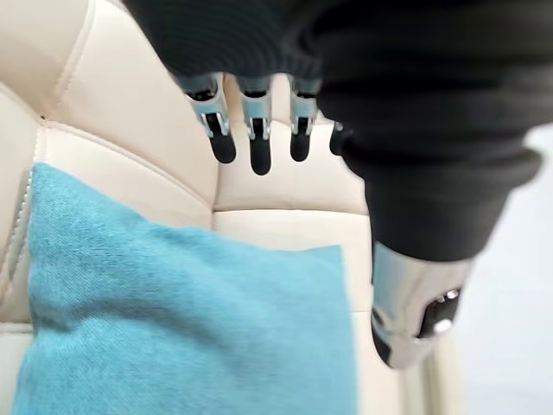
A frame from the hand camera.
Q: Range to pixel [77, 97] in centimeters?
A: Approx. 27.2 centimetres
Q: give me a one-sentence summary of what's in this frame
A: A black and silver robot hand with its fingers pointing down is above a cream, leather-look sofa with a blue-teal piece of soft fabric, like a cushion or folded cloth, on it.
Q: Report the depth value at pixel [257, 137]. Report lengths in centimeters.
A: Approx. 17.8 centimetres
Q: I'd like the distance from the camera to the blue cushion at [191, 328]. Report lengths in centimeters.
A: Approx. 19.6 centimetres
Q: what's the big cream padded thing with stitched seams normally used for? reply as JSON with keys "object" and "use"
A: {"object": "sofa", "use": "sitting or lounging on"}
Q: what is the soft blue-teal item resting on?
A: It's resting on the cream sofa.
